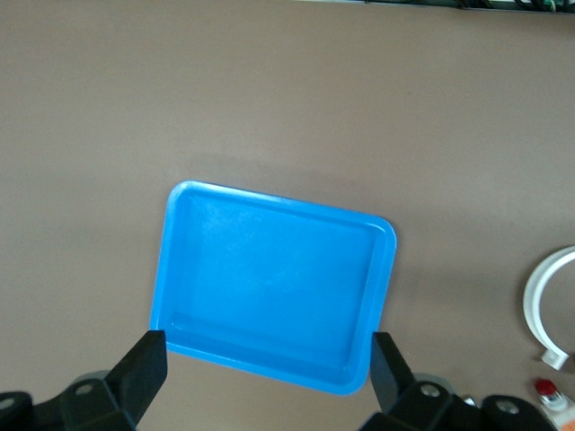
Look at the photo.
Question: Where along the depth axis is pixel (554, 369), counting from the camera?
A. 491mm
B. 1034mm
C. 712mm
D. 338mm
Answer: A

Question: At what distance from the camera does pixel (432, 371) appear?
A. 1042mm
B. 124mm
C. 512mm
D. 252mm
Answer: C

Question: Say the depth of pixel (545, 403).
A. 474mm
B. 845mm
Answer: A

Question: Depth reading at pixel (488, 341)?
A. 962mm
B. 499mm
Answer: B

